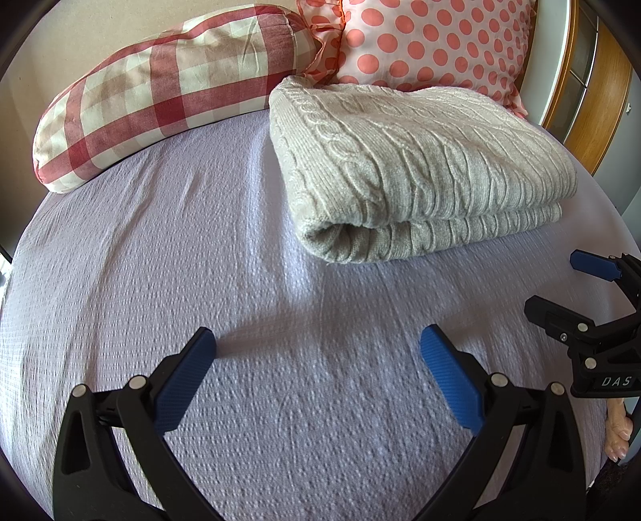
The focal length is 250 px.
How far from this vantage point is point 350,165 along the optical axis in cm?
9.7

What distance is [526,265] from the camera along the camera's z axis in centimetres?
13.2

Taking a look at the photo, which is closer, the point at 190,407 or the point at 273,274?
the point at 190,407

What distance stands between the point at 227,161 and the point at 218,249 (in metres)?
0.096

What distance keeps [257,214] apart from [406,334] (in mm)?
114

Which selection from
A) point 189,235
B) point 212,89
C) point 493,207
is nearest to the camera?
point 493,207

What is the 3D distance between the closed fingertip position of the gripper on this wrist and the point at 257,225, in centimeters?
7.1

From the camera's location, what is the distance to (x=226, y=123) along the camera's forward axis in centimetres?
23.3

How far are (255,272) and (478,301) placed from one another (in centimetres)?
12.7

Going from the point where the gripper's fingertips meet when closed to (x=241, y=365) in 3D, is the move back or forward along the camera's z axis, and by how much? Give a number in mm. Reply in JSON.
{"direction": "back", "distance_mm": 28}

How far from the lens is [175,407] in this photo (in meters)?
0.063

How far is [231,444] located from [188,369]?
41 mm

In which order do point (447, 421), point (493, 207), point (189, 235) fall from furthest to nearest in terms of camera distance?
1. point (189, 235)
2. point (493, 207)
3. point (447, 421)

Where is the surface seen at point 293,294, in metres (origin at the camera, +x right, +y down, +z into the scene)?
(-0.013, 0.016, 0.123)

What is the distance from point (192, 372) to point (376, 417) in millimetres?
79

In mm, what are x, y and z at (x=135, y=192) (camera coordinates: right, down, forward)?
(-168, -64, 171)

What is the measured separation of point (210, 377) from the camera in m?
0.098

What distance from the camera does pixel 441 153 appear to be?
0.102 metres

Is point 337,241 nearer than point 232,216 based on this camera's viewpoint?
Yes

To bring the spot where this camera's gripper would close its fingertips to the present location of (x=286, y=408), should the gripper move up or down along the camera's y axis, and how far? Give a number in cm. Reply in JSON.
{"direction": "down", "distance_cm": 2.8}

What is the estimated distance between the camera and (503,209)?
114mm

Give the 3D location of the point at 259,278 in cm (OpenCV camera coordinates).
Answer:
(-3.2, 0.8, 12.8)

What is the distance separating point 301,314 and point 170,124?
0.847ft

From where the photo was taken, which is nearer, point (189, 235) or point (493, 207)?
point (493, 207)

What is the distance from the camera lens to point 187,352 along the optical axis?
8.1 cm

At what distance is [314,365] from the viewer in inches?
4.08

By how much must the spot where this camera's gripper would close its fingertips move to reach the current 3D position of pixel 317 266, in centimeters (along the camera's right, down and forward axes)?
(-0.1, -3.3, 0.2)
